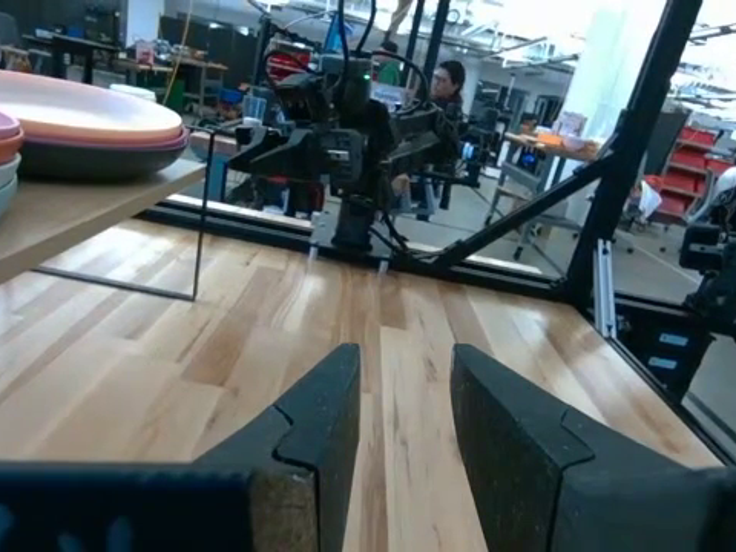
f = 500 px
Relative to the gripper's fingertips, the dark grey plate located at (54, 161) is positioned 21 centimeters left, 2 centimeters up and 22 centimeters forward.
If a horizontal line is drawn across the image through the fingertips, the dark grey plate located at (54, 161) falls above it.
